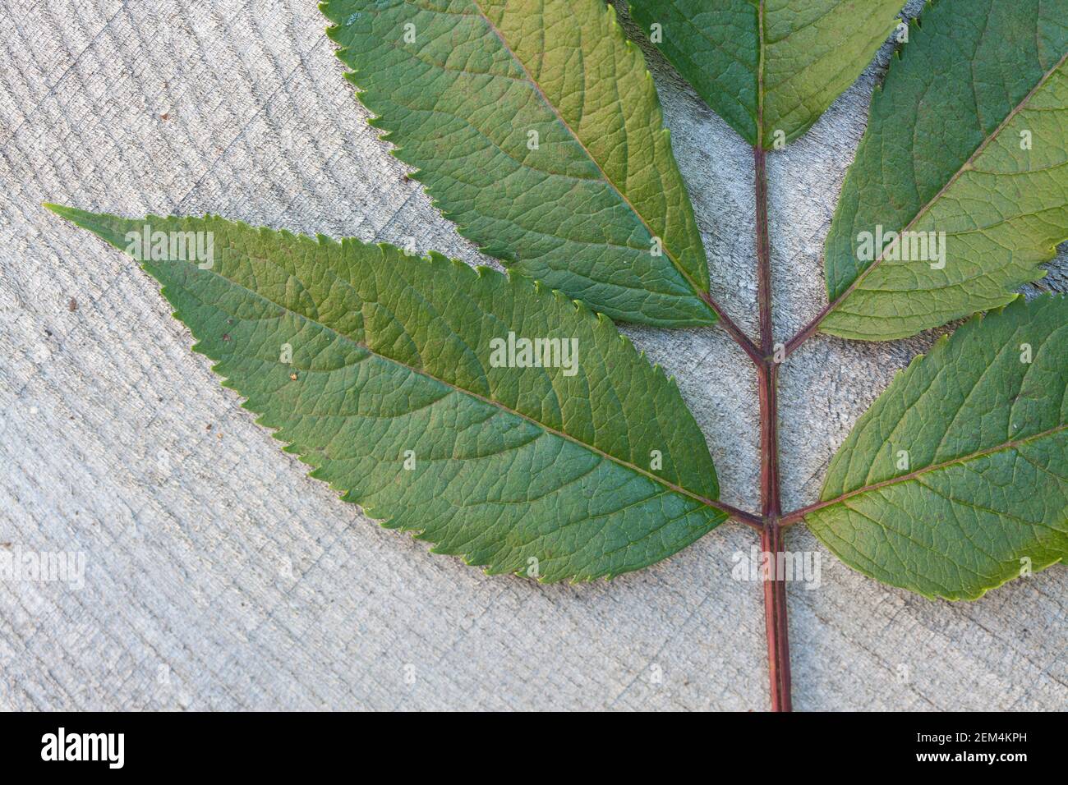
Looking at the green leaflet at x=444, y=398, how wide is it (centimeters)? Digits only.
3.4

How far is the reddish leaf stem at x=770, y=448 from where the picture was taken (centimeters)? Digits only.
17.7

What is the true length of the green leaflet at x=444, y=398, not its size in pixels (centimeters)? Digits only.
9.3

